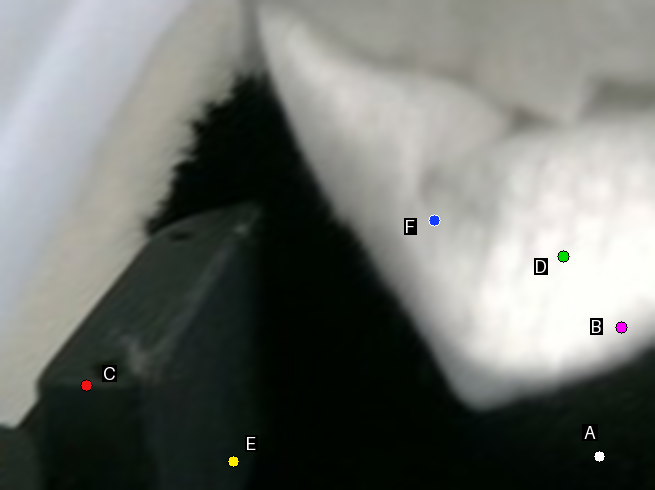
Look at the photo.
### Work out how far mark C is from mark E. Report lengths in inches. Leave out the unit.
0.9

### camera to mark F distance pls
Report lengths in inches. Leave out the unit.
3.6

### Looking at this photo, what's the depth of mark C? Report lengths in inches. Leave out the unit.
2.8

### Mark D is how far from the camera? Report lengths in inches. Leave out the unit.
3.6

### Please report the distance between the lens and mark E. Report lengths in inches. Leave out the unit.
3.5

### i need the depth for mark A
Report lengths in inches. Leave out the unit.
3.9

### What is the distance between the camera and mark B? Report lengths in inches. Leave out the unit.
3.6

